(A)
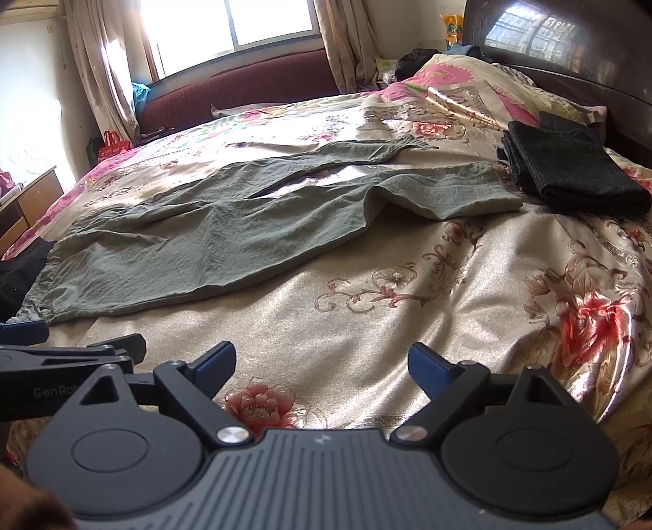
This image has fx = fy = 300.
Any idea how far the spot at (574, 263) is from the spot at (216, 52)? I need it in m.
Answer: 2.622 m
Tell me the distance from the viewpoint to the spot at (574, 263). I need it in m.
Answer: 0.206 m
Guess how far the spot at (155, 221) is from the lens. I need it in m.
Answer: 0.397 m
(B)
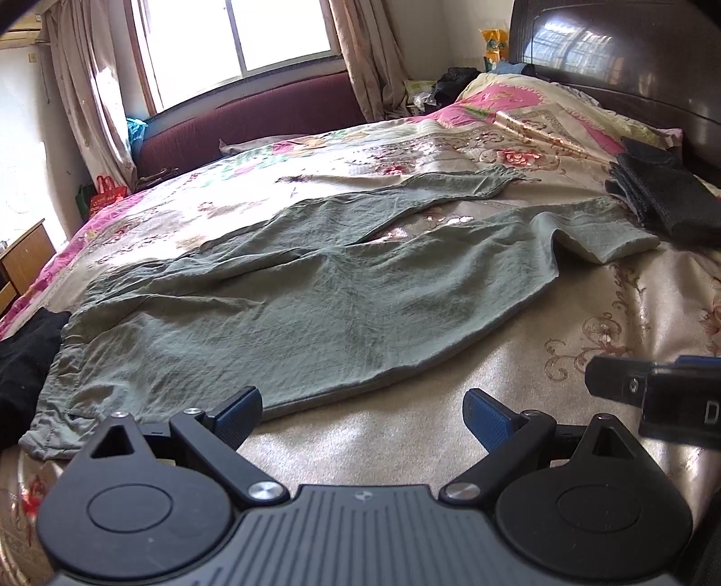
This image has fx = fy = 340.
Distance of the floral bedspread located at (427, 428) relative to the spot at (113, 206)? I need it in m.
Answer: 1.475 m
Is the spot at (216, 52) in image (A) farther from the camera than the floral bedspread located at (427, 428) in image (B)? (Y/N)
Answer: Y
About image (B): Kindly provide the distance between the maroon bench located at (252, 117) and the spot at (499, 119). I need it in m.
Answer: 1.672 m
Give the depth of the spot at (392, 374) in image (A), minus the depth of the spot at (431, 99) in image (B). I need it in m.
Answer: -1.404 m
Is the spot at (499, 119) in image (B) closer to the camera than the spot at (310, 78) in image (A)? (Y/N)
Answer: Y
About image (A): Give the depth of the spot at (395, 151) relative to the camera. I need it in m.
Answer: 0.474 m
